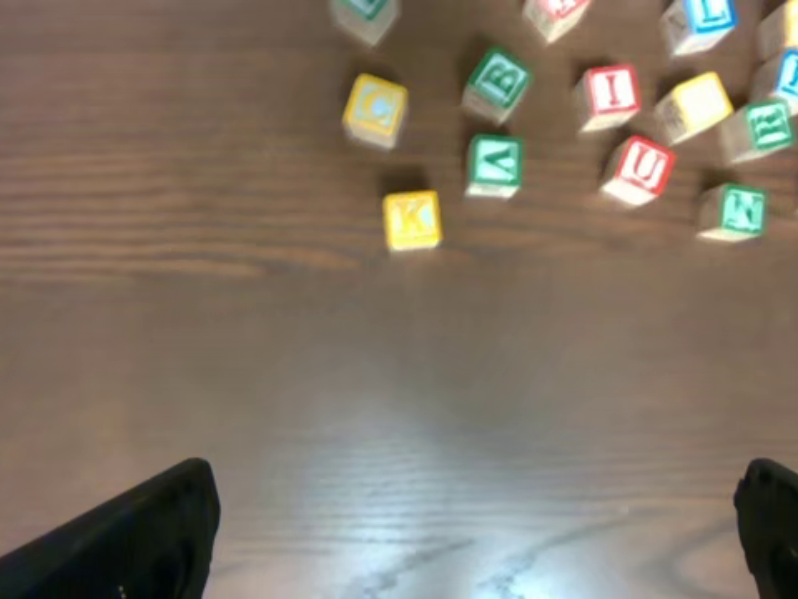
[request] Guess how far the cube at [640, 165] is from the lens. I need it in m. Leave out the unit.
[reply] 0.335
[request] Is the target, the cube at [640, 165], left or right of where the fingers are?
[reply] right
